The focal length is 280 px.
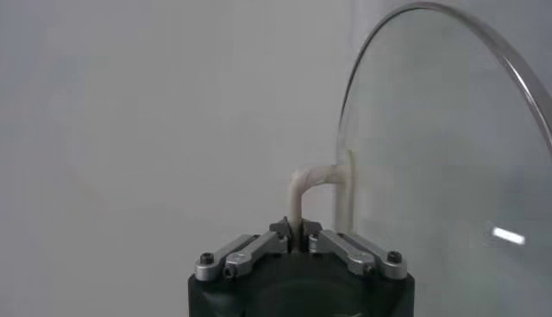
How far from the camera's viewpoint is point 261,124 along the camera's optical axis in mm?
515

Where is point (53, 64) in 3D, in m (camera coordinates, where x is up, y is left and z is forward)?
(0.163, 0.382, 0.478)

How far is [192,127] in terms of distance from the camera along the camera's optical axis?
1.662 feet

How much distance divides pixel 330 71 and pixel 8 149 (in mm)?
580

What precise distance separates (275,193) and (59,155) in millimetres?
389

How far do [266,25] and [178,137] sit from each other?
25.1cm

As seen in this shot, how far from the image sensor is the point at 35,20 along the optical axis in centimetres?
47.0

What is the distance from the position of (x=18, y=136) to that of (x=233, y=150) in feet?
1.21

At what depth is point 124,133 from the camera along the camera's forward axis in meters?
0.50

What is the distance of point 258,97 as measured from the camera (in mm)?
508

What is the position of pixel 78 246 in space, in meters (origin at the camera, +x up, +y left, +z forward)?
(-0.159, 0.363, 0.514)

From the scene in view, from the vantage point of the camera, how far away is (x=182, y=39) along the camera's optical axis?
489mm

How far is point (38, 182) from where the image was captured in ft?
1.63

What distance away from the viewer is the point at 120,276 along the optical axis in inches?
20.72

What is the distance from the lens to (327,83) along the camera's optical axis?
0.52 metres

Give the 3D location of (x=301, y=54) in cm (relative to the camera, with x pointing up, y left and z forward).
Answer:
(18.7, -4.3, 50.5)

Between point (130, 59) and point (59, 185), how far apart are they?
25.8cm

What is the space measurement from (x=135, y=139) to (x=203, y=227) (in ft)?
0.65
